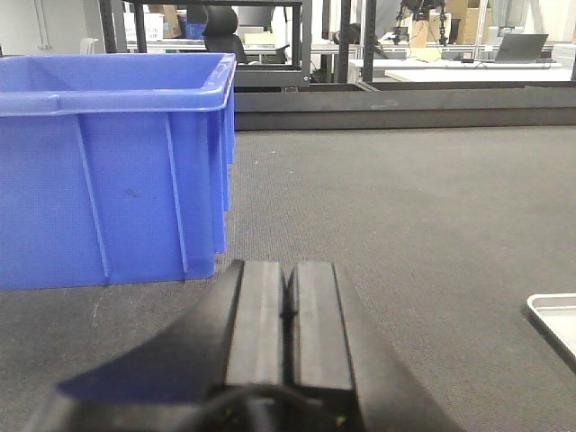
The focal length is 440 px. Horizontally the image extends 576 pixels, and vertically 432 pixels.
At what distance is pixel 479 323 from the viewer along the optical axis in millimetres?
346

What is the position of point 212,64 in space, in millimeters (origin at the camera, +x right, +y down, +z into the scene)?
(-103, -212, 714)

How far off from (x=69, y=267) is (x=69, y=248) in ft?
0.06

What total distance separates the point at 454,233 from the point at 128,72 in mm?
543

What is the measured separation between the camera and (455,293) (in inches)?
15.09

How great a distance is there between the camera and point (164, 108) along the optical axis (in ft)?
1.07

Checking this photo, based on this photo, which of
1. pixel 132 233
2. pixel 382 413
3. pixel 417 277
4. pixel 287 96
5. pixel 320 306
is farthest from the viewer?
pixel 287 96

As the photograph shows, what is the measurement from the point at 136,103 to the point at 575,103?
3.314ft

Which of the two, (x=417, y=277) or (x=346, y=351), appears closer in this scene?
(x=346, y=351)

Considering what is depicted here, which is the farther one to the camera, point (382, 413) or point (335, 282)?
point (335, 282)

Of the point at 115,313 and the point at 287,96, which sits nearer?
the point at 115,313

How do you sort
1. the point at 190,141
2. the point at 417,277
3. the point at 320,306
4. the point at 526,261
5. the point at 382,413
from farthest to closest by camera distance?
1. the point at 526,261
2. the point at 417,277
3. the point at 190,141
4. the point at 320,306
5. the point at 382,413

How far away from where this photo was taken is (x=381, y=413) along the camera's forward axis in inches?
2.50

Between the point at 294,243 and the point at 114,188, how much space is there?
0.19m

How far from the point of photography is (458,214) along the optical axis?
546 millimetres

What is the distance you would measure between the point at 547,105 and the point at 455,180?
49.3 centimetres

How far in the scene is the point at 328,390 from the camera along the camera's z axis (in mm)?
71

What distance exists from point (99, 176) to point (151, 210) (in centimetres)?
4.7

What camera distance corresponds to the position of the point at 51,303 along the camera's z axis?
365 millimetres

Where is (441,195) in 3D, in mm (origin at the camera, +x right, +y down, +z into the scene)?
(221, -1, 602)

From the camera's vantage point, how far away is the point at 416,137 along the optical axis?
0.90 meters

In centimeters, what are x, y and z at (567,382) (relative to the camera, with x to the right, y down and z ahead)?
(18.8, 12.1, 29.1)

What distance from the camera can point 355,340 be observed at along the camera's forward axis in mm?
83
